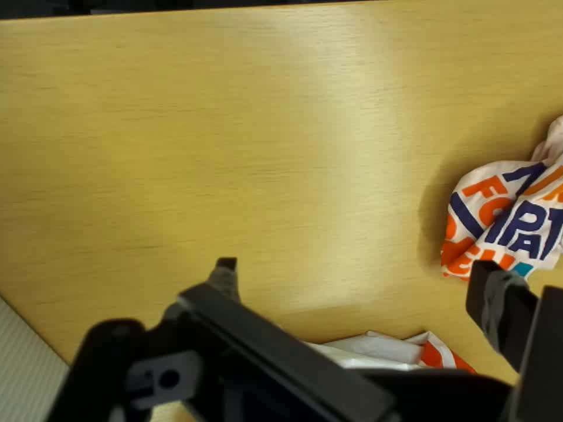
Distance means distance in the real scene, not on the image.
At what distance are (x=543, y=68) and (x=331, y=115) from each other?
20.8 cm

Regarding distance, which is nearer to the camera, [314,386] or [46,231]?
[314,386]

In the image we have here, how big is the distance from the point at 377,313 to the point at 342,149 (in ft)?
0.600

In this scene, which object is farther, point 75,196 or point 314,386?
point 75,196

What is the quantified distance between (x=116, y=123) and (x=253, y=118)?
0.115 metres

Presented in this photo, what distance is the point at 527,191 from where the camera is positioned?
0.376m

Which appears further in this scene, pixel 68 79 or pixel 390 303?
pixel 390 303

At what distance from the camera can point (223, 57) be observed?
35.9cm

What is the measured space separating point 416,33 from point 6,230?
0.395 metres

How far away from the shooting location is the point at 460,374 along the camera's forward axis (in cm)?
9.6

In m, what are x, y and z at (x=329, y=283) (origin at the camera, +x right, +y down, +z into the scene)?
(0.049, 0.074, 0.438)

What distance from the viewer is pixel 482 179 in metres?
0.400

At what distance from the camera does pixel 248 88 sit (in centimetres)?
37.0

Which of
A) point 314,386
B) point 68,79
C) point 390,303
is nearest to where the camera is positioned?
point 314,386

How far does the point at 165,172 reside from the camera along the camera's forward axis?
37.7 cm

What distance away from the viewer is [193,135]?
373mm

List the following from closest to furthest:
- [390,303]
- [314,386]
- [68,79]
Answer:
[314,386], [68,79], [390,303]

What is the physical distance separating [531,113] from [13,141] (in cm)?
46.8

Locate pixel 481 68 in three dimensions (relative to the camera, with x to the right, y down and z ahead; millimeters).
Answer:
(185, -132, 402)

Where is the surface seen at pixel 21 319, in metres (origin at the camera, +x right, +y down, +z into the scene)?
(-0.237, 0.099, 0.387)

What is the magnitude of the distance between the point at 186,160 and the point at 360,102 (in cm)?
16.5

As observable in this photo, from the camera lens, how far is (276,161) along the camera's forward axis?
1.290 feet

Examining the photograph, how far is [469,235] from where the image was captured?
1.324 feet
